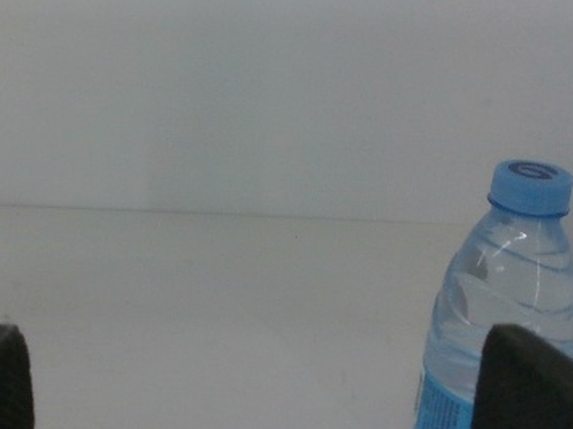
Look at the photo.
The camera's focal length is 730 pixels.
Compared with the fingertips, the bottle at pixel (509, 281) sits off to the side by 11.1 cm to the right.
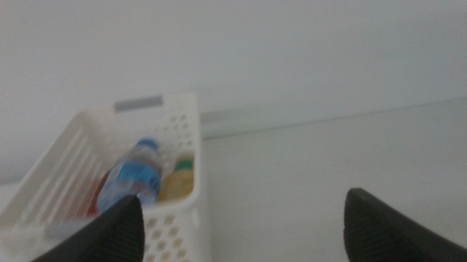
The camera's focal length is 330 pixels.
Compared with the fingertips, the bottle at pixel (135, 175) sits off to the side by 12.2 cm to the left.
